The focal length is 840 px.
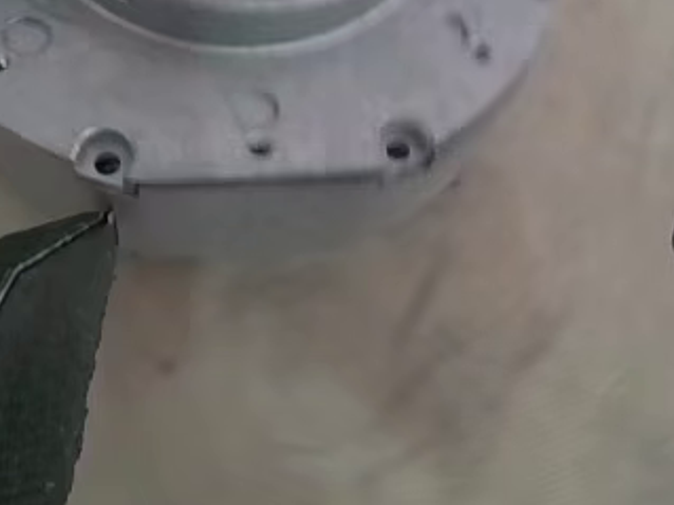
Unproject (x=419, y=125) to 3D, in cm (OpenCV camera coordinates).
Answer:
(1.1, -1.6, 10.7)

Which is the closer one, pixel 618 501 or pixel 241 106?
pixel 241 106

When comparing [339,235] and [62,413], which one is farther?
[339,235]

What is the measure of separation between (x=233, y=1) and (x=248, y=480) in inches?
2.77

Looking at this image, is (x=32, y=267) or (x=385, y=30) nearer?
(x=32, y=267)

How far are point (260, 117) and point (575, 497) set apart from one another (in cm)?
8.0

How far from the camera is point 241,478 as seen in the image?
129 millimetres

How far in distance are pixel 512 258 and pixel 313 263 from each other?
3.5cm

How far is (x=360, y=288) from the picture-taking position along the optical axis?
0.469 feet

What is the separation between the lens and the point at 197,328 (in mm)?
135

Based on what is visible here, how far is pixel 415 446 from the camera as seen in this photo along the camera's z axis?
0.135m

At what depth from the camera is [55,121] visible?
10.0cm

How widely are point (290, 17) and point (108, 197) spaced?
0.032m

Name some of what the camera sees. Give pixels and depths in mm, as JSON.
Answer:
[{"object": "motor housing", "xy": [265, 208], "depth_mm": 112}]

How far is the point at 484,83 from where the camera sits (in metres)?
0.116

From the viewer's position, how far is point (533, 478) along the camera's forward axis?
0.448 ft

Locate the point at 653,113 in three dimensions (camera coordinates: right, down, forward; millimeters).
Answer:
(63, -28, 164)

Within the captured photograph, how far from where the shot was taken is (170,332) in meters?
0.134
